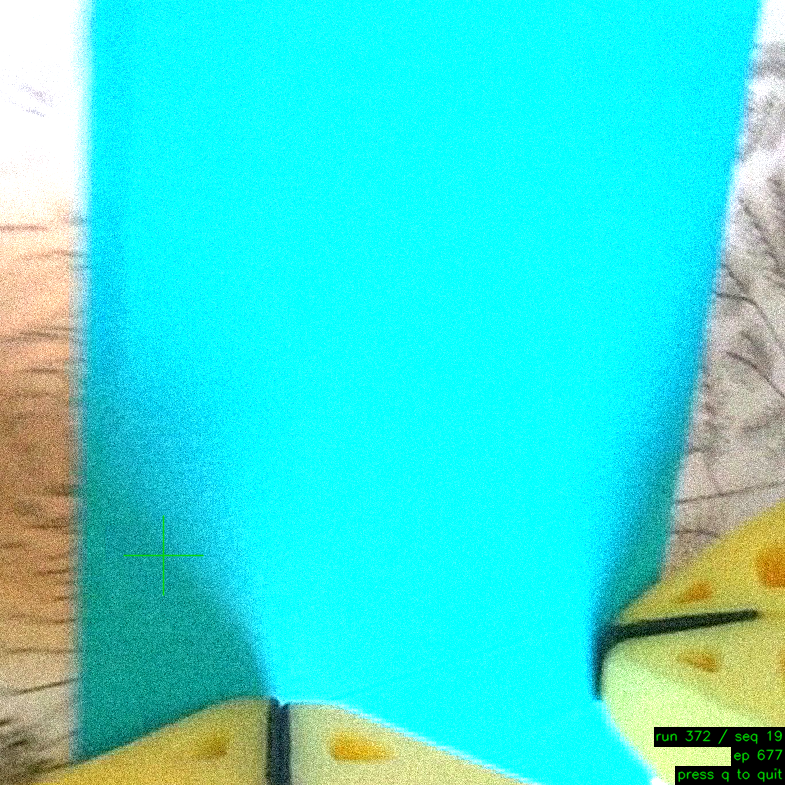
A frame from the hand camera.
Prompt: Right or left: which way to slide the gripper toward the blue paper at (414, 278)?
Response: Easy: right.

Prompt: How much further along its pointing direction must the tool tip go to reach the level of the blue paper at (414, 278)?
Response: 2.4 cm in the pointing direction.

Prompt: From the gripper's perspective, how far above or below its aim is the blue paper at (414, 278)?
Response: Shift 4.3 cm up to line up.

